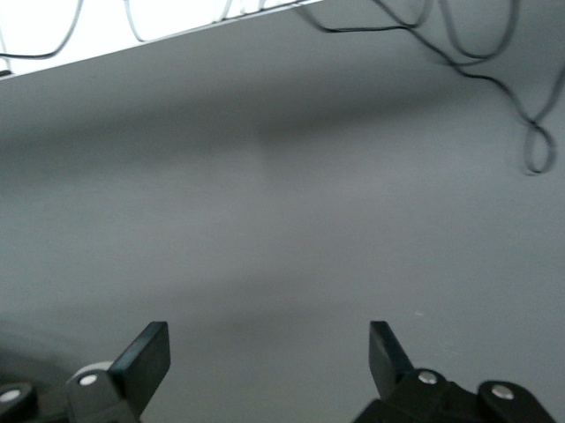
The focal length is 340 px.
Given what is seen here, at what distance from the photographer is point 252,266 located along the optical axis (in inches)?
21.94

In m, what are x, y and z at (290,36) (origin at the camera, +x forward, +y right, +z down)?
(0.519, 0.008, -0.270)

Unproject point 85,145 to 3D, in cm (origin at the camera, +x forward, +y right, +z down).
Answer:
(56.5, -33.3, -11.2)

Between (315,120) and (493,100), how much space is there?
26.5cm

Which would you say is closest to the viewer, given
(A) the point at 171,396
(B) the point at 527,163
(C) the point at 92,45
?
(B) the point at 527,163

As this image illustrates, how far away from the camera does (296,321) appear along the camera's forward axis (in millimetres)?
559

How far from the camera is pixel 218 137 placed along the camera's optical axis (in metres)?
0.543

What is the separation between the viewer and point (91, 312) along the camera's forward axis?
0.592 m

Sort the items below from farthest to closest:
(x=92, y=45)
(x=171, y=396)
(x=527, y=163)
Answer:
(x=171, y=396) → (x=92, y=45) → (x=527, y=163)

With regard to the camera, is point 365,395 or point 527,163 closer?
point 527,163

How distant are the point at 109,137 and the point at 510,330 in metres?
0.713

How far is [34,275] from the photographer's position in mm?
595

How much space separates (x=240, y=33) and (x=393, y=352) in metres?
0.531

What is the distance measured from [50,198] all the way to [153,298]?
9.65 inches

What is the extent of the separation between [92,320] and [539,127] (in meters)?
0.785

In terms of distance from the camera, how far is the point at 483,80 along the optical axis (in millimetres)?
500

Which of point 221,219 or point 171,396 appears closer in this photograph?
point 221,219

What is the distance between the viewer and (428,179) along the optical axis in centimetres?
52.0

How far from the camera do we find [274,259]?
0.553 metres

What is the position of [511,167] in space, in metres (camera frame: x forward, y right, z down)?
(0.508, 0.340, -0.068)

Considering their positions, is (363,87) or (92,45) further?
(92,45)

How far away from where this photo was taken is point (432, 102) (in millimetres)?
509

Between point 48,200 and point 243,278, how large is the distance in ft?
1.188
